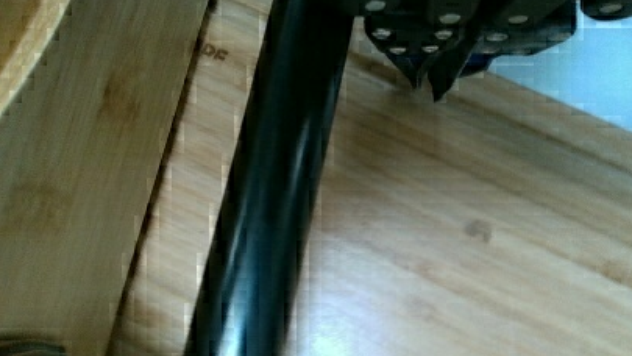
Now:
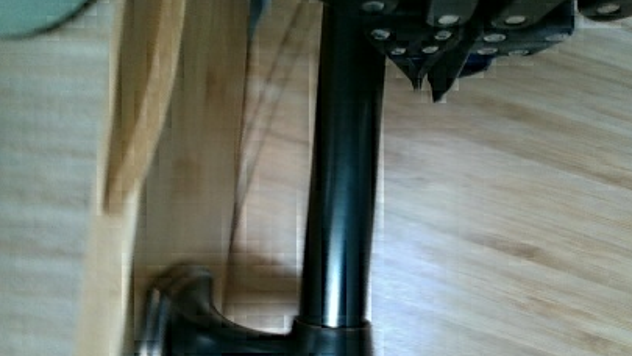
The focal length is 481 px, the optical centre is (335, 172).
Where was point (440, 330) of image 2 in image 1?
out of view
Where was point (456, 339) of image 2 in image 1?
out of view
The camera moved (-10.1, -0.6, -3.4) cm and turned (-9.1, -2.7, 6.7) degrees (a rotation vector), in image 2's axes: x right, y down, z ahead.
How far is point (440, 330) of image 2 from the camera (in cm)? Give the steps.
Same point in image 1: out of view, so can't triangulate
Depth ≈ 21.4 cm
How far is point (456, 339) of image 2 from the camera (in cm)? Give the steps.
Same point in image 1: out of view, so can't triangulate
Depth ≈ 21.4 cm
